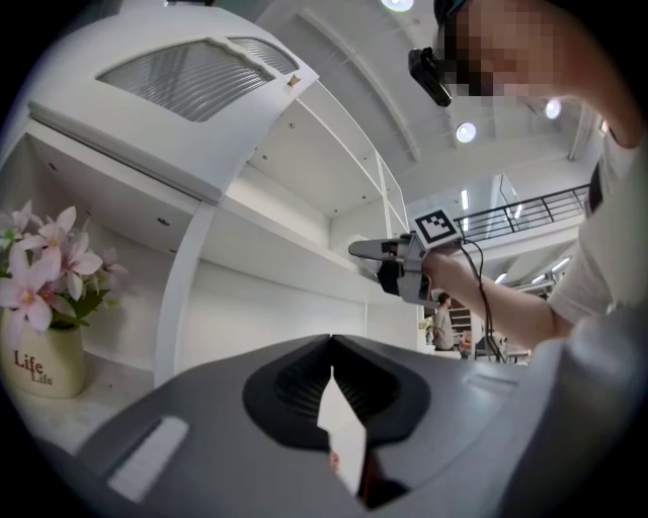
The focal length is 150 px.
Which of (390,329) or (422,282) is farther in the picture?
(390,329)

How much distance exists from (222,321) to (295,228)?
34.1 cm

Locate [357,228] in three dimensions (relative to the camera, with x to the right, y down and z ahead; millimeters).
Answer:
(109, -107, 526)

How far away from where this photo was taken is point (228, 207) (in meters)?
0.12

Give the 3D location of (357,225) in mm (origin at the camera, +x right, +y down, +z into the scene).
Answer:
(110, -119, 531)

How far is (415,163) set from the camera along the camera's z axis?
4100 millimetres

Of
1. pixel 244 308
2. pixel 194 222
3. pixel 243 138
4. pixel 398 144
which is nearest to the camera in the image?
pixel 194 222

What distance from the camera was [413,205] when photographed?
17.089 feet

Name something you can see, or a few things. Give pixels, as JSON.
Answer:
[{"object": "flower pot", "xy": [39, 357]}]

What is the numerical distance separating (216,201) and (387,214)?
477mm

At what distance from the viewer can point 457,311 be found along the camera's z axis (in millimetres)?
4162

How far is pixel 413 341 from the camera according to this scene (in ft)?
1.74

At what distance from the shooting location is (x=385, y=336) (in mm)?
610

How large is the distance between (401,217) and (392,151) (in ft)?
16.23

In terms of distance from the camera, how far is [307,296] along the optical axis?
46.8 centimetres

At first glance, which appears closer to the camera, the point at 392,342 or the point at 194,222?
the point at 194,222

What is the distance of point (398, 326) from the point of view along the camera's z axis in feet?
1.93

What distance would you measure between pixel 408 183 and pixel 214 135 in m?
5.98
